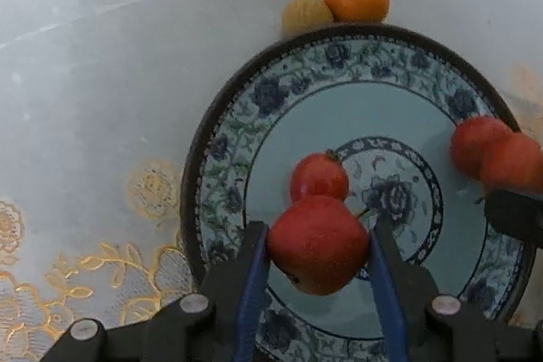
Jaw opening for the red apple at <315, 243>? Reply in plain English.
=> A gripper closing on the red apple at <315, 243> needs an opening of about 29 mm.
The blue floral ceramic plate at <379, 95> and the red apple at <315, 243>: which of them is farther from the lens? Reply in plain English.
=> Out of the blue floral ceramic plate at <379, 95> and the red apple at <315, 243>, the one further from the camera is the blue floral ceramic plate.
